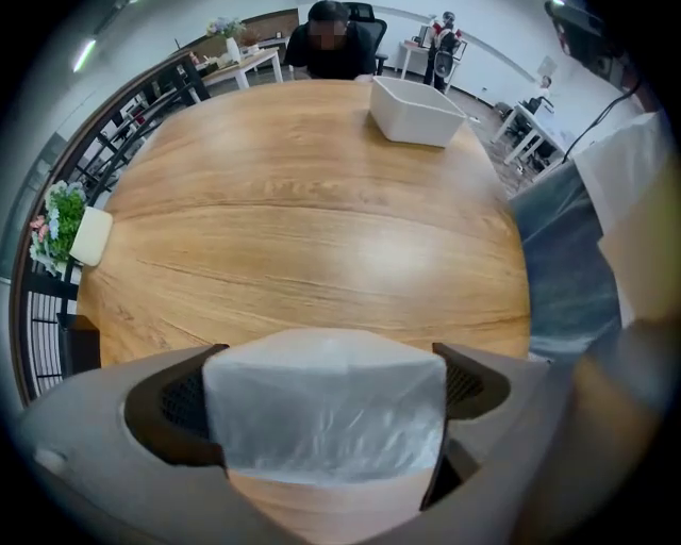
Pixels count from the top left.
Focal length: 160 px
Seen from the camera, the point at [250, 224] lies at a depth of sixteen centimetres.
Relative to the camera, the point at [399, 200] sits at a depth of seventeen centimetres.
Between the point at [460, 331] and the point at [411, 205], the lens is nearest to the point at [460, 331].
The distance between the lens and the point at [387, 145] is twenty centimetres.
